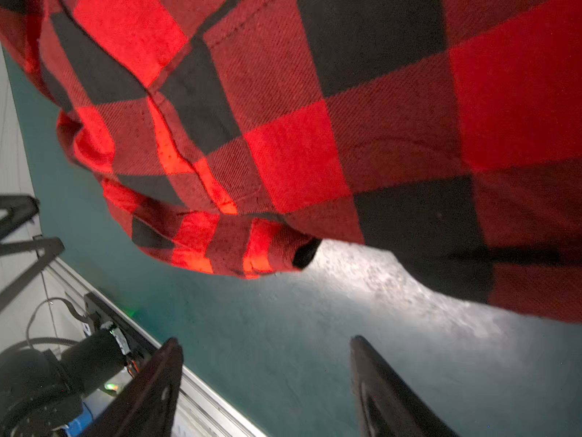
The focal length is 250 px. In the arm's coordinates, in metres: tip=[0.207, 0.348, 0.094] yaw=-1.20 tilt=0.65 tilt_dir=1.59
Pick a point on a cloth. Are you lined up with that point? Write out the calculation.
Cloth: pixel (264, 126)
Going straight down, the gripper lands at: (326, 269)
Gap right in the image ≈ -0.016 m
Gap up in the image ≈ 0.080 m
Image right, in the arm's axes = (cos(yaw), sin(yaw)) = (cos(-1.20), sin(-1.20)) = (0.362, -0.932)
Image up, in the arm's axes = (-sin(yaw), cos(yaw)) = (0.932, 0.362)
Move = gap right * image right + gap up * image up = -0.016 * (0.362, -0.932) + 0.080 * (0.932, 0.362) = (0.069, 0.044) m
New position = tip + move = (0.207, 0.348) + (0.069, 0.044) = (0.276, 0.392) m
Distance to move = sqrt(0.069^2 + 0.044^2) = 0.082 m
Lined up (within 0.02 m)? 0.082 >= 0.02, so no
